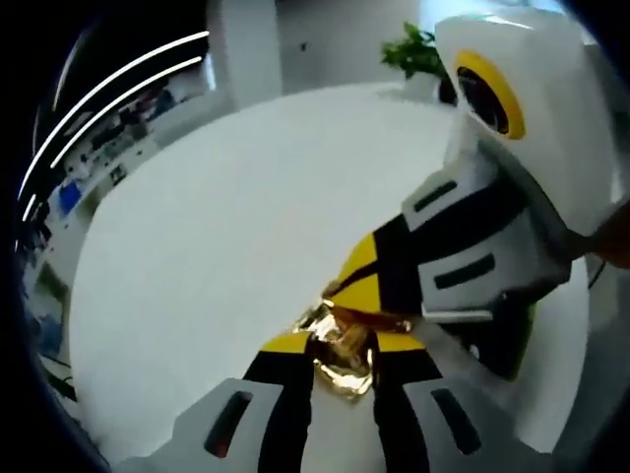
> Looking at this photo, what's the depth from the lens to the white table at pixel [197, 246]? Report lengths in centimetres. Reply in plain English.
The estimated depth of the white table at pixel [197, 246] from the camera is 18.8 cm.
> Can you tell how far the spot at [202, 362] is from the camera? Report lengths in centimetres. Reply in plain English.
The estimated depth of the spot at [202, 362] from the camera is 11.1 cm.
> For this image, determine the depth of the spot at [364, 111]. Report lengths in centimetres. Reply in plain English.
Measured from the camera, the spot at [364, 111] is 47.6 cm away.
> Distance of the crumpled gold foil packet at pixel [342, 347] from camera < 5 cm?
no
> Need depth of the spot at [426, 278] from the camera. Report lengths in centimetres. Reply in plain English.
The spot at [426, 278] has a depth from the camera of 8.6 cm.
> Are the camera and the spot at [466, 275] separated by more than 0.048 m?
yes
